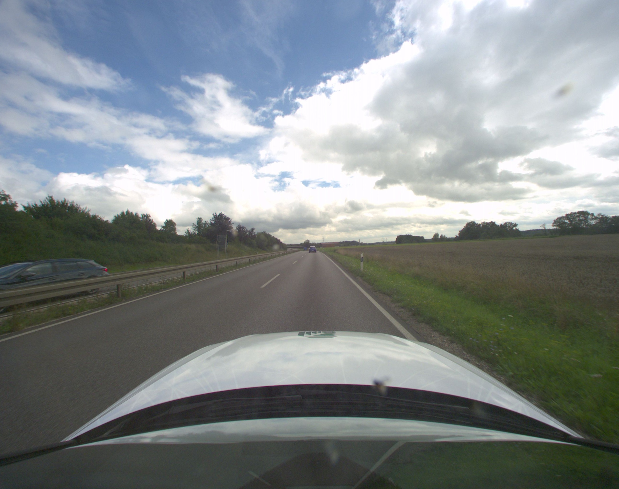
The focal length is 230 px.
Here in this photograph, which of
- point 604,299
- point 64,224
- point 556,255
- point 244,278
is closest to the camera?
point 604,299

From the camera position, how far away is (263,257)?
31598mm

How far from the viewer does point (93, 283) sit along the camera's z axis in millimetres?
6860

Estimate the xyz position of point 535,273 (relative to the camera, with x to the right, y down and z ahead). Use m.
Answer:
(8.03, 1.08, 8.38)

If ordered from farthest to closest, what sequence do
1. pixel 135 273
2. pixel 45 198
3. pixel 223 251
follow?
pixel 223 251 > pixel 45 198 > pixel 135 273

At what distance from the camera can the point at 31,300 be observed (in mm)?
5343

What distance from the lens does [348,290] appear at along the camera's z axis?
771cm

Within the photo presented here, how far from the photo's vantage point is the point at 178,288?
29.9 ft

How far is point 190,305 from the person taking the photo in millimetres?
6282

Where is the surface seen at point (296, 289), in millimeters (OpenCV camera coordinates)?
(-587, 1583, 8059)

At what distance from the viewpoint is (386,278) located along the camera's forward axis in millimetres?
9484

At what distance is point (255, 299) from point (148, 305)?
115 inches

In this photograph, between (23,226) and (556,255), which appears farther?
(23,226)

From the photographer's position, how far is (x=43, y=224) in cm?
3003

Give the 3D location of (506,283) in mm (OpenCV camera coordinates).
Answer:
(5850, 1209, 7047)

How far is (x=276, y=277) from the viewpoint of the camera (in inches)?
444

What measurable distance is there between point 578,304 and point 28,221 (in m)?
45.9

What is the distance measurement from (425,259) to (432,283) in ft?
21.1

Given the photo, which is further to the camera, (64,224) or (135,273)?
(64,224)

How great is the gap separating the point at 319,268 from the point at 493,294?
10186 mm

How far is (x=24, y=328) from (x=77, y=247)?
30.6 meters

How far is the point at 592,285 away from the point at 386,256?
1523cm

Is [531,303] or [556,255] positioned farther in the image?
[556,255]
